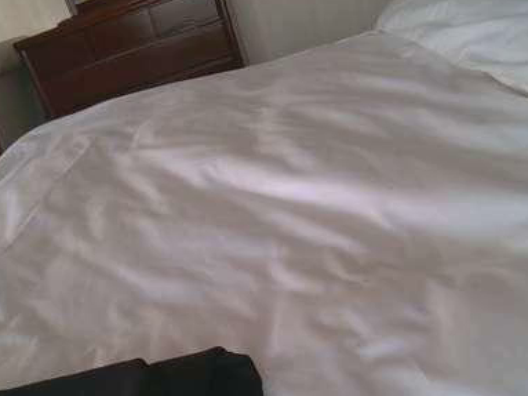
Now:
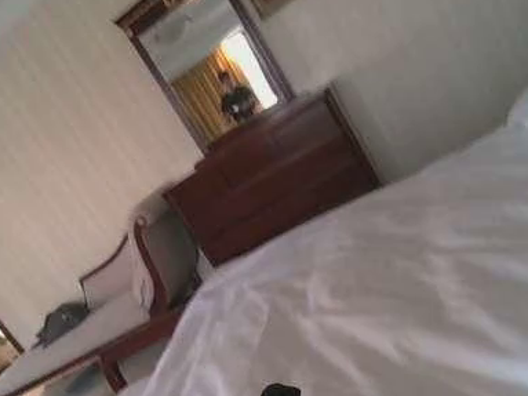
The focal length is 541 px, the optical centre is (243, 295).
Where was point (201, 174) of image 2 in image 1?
[63, 31]
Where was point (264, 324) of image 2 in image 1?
[79, 157]
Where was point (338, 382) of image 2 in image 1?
[133, 200]
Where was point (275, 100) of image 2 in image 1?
out of view
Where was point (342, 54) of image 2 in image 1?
out of view
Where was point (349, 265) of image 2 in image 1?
[183, 114]
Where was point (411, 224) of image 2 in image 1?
[255, 88]
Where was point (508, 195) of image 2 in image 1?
[349, 69]
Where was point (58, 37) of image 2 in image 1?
out of view
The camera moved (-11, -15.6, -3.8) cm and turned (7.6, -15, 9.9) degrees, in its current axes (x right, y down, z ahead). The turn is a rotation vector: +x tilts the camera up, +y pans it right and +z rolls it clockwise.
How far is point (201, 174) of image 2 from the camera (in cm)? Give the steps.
Match in image 1: (63, 31)
Lens distortion: small
Without the rotation = (63, 31) rotated by (-7.6, 15, -9.9) degrees = (183, 146)
Disparity in y = 146 − 174 = -28 px
Pixels from centre = 146 − 295 = -149 px
Depth = (focal length × move down − pixels from centre × move ahead) / disparity = (541 × (-15.6) − (-149) × (-3.8)) / (-28) = (-8439.6 − 566.2) / (-28) = -9005.8 / (-28) = 321.6 cm
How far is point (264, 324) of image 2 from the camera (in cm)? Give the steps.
Match in image 1: (79, 157)
Lens distortion: small
Without the rotation = (79, 157) rotated by (-7.6, 15, -9.9) degrees = (213, 252)
Disparity in y = 252 − 324 = -72 px
Pixels from centre = 252 − 295 = -43 px
Depth = (focal length × move down − pixels from centre × move ahead) / disparity = (541 × (-15.6) − (-43) × (-3.8)) / (-72) = (-8439.6 − 163.4) / (-72) = -8603 / (-72) = 119.5 cm
